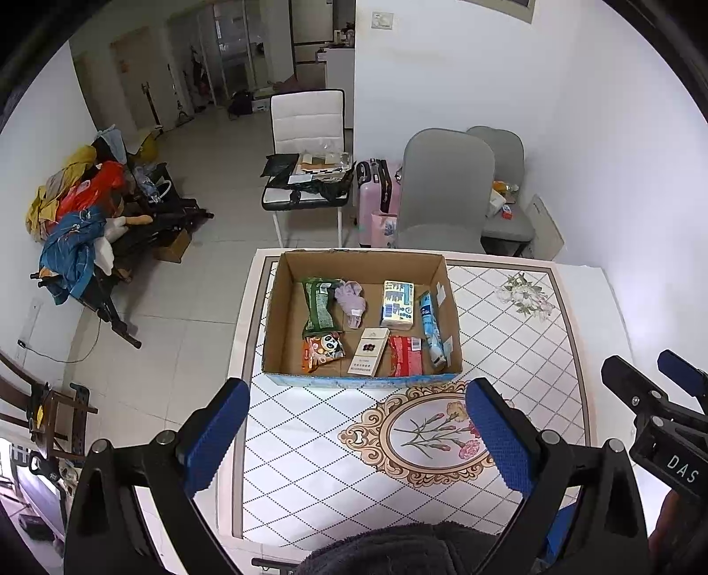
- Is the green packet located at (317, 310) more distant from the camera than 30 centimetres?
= Yep.
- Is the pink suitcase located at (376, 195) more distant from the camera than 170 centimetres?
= Nope.
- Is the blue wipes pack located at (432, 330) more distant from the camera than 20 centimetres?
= Yep.
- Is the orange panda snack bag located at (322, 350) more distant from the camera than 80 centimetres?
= Nope.
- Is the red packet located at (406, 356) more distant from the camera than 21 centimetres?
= Yep.
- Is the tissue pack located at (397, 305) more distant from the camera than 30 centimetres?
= Yep.
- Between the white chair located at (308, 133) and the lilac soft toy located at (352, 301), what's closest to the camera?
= lilac soft toy
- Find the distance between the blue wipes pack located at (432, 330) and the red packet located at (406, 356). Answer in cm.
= 8.3
